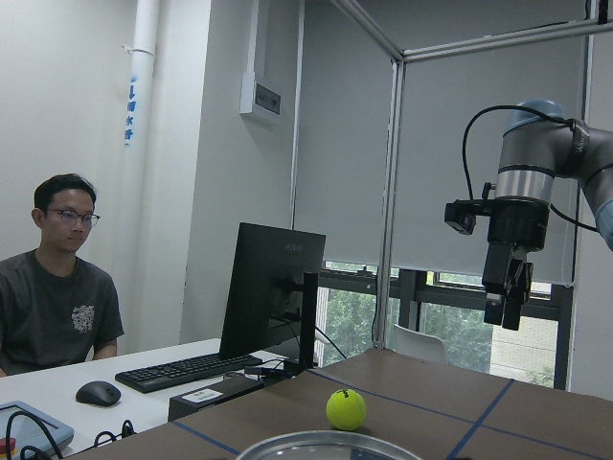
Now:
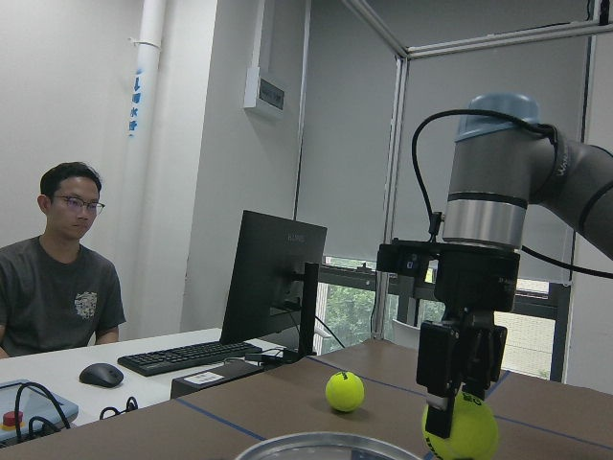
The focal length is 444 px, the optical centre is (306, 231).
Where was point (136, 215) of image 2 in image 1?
[133, 224]
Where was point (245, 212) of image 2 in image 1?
[242, 224]
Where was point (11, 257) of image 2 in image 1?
[6, 272]
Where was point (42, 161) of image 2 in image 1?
[36, 172]
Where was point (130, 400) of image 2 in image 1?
[126, 423]
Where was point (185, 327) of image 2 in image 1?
[185, 336]
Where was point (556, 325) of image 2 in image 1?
[558, 326]
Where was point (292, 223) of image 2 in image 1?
[290, 233]
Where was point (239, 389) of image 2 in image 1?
[239, 408]
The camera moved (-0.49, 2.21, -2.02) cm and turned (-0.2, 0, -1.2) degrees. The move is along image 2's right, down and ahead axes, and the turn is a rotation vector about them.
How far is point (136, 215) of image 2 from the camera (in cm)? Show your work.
Match in image 1: (133, 224)
Lens distortion: small
Without the rotation = (133, 224) rotated by (0.2, 0, 1.2) degrees = (133, 219)
Disparity in y = 219 - 215 = 4 px, too small to triangulate
Estimated depth ≈ 244.5 cm
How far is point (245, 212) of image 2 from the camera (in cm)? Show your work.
Match in image 1: (242, 224)
Lens distortion: small
Without the rotation = (242, 224) rotated by (0.2, 0, 1.2) degrees = (242, 221)
Disparity in y = 221 - 212 = 9 px, too small to triangulate
Estimated depth ≈ 100.2 cm
